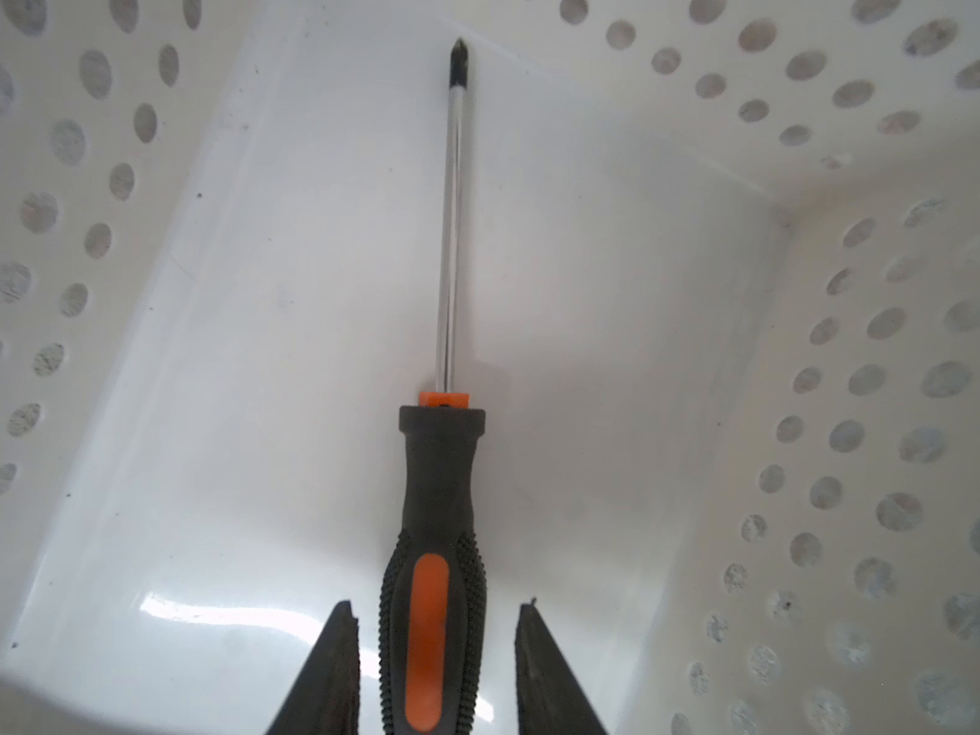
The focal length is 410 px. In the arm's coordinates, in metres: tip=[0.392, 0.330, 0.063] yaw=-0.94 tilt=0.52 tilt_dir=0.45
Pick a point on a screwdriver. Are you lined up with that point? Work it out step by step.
Screwdriver: at (438, 484)
Spot straight below the gripper: (476, 587)
Offset right in the image ≈ -0.010 m
Offset up in the image ≈ 0.025 m
Image right, in the arm's axes = (cos(yaw), sin(yaw)) = (cos(-0.94), sin(-0.94)) = (0.590, -0.808)
Image up, in the arm's axes = (-sin(yaw), cos(yaw)) = (0.808, 0.590)
Move = offset right · image right + offset up · image up = -0.010 · (0.590, -0.808) + 0.025 · (0.808, 0.590) = (0.014, 0.023) m
Goal = tip + move = (0.392, 0.330) + (0.014, 0.023) = (0.406, 0.353) m
Distance to move = √(0.014² + 0.023²) = 0.027 m
Lined up (within 0.02 m)? 0.027 ≥ 0.02, so no
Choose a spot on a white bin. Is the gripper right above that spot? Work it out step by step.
White bin: at (46, 210)
Spot straight below the gripper: (476, 587)
Offset right in the image ≈ -0.098 m
Offset up in the image ≈ 0.085 m
Image right, in the arm's axes = (cos(yaw), sin(yaw)) = (cos(-0.94), sin(-0.94)) = (0.590, -0.808)
Image up, in the arm's axes = (-sin(yaw), cos(yaw)) = (0.808, 0.590)
Move = offset right · image right + offset up · image up = -0.098 · (0.590, -0.808) + 0.085 · (0.808, 0.590) = (0.011, 0.129) m
Goal = tip + move = (0.392, 0.330) + (0.011, 0.129) = (0.403, 0.459) m
Distance to move = √(0.011² + 0.129²) = 0.129 m
Lined up (within 0.02 m)? 0.129 ≥ 0.02, so no
